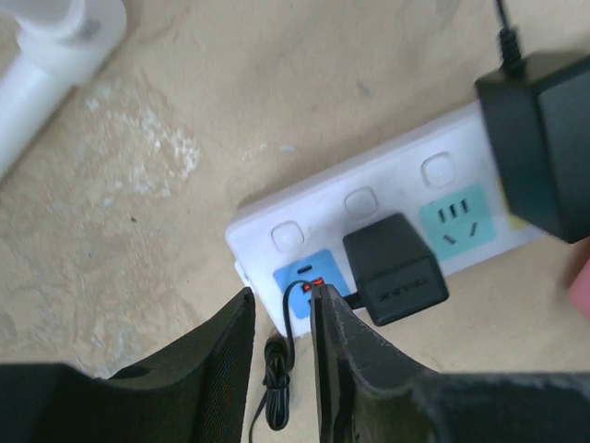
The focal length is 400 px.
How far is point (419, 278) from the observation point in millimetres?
165

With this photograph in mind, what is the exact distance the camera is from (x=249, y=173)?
0.233m

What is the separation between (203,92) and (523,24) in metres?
0.176

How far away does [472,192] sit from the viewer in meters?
0.200

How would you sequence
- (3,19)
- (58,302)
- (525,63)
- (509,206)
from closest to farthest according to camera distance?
1. (525,63)
2. (509,206)
3. (3,19)
4. (58,302)

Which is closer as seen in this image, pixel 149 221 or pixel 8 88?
pixel 8 88

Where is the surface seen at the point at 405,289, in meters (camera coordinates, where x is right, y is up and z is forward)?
(0.047, -0.029, 0.166)

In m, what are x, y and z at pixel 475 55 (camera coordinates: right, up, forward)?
(0.098, 0.089, 0.210)

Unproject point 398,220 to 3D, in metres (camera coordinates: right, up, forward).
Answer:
(0.052, 0.001, 0.198)

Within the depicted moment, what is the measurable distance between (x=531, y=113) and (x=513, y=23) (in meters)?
0.090

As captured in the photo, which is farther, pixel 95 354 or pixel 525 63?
pixel 95 354

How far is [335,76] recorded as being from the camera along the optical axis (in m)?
0.216

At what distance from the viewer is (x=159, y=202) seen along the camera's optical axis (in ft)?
0.790

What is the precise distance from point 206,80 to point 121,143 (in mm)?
62

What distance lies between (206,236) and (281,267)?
0.190 ft

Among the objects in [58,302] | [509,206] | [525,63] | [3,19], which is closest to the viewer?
[525,63]

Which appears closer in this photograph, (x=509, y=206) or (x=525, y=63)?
(x=525, y=63)

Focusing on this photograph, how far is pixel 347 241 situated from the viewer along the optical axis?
0.663 feet

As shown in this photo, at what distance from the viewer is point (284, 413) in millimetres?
262

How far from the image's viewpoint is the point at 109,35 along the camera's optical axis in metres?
0.194

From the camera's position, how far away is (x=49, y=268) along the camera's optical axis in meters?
0.256

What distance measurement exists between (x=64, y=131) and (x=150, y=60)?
0.066 metres

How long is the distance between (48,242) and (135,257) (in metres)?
0.055
